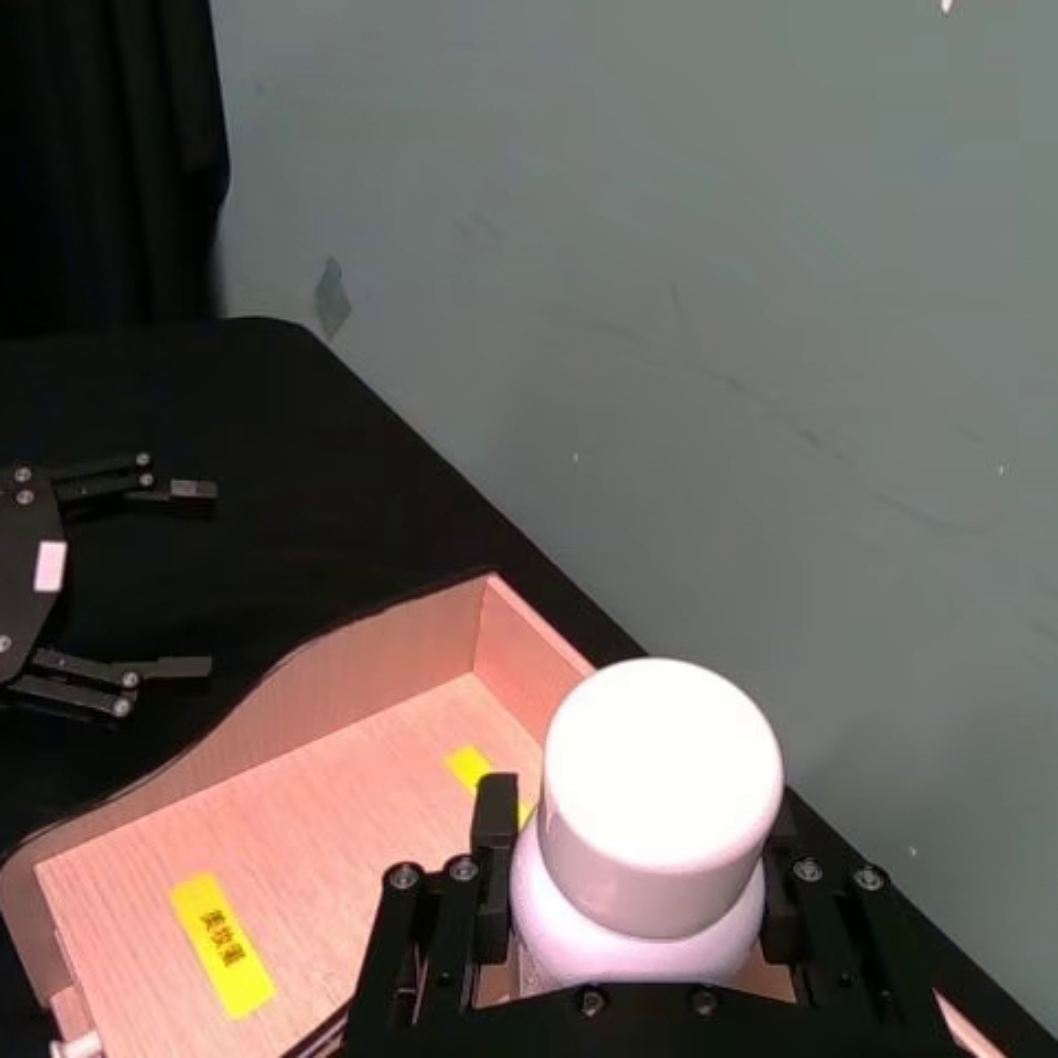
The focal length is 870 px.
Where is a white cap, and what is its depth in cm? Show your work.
Location: (662, 783)
Edge pixels: (611, 926), (697, 667)
Size in the image = √((697 − 611)² + (926 − 667)²) = 273 px
Real size ≈ 3.9 cm
Distance = focal length × real size ÷ size in the image = 870 × 3.9 ÷ 273 = 12.4 cm
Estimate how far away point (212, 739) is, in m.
0.30
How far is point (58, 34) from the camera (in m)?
0.74
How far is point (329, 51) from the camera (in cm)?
65.8
